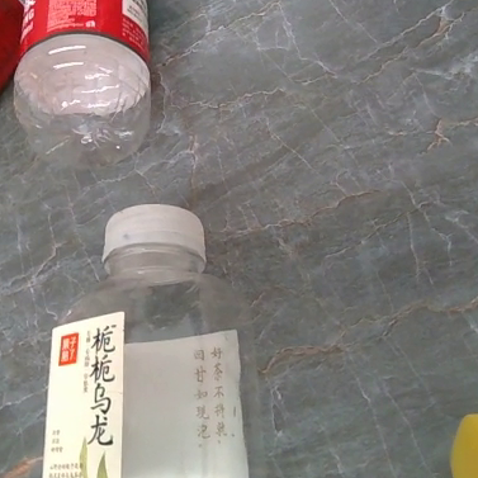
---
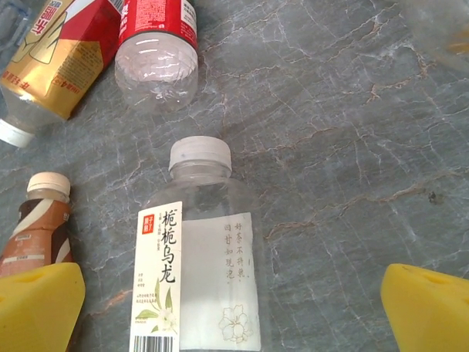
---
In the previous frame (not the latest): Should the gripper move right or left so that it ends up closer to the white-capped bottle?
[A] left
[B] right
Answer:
[A]
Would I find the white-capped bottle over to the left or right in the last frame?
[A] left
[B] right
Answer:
[A]
